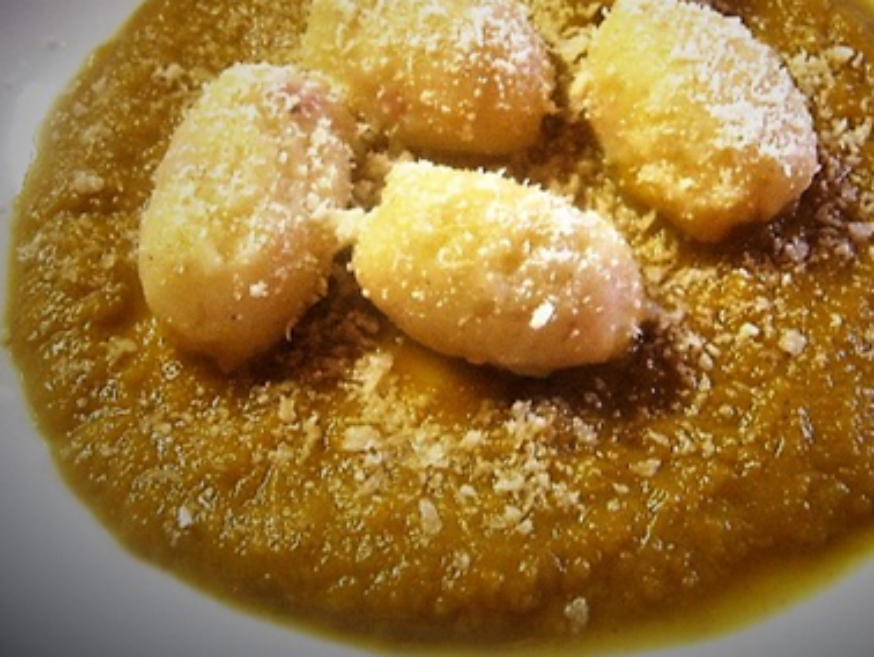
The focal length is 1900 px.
Prompt: The potato gnocchi dumpling located at column 246, row 211 is how far from the camera?
a: 34.9cm
b: 66.7cm
c: 127.5cm
Response: a

Prompt: From the camera, how far is the food on plate located at column 505, row 267?
a: 16.0cm
b: 73.7cm
c: 34.3cm
Response: c

Prompt: Tell me how far into the scene the spot at column 835, row 385 sits, measured from the camera.
a: 72.8cm
b: 149.1cm
c: 35.6cm
d: 17.4cm
Response: c

Prompt: Say the depth of the spot at column 102, row 373.
a: 35.7cm
b: 20.0cm
Response: a

